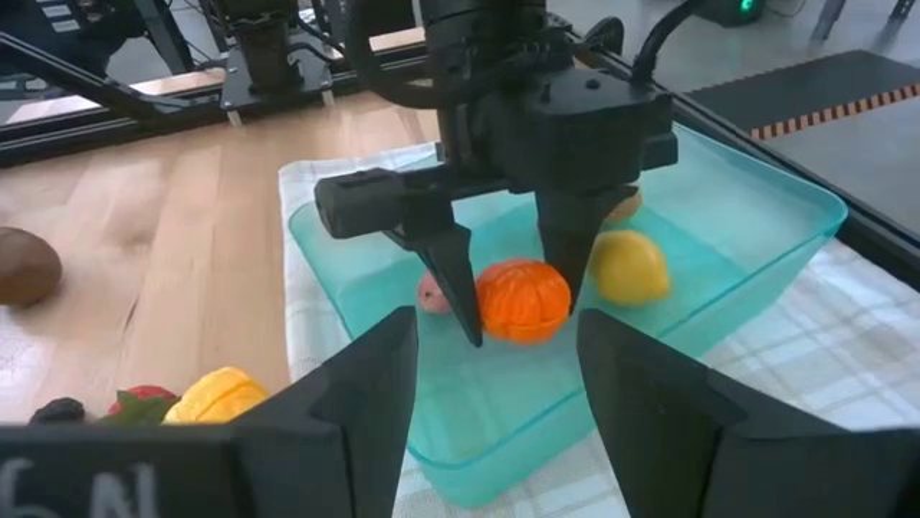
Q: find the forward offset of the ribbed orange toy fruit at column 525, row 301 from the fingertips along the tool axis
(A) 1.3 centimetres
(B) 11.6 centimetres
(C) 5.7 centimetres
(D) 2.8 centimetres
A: (B) 11.6 centimetres
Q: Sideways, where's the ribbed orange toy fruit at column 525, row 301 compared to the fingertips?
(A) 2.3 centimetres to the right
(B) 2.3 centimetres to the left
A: (A) 2.3 centimetres to the right
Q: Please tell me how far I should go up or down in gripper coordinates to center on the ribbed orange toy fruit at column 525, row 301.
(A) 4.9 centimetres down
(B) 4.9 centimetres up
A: (A) 4.9 centimetres down
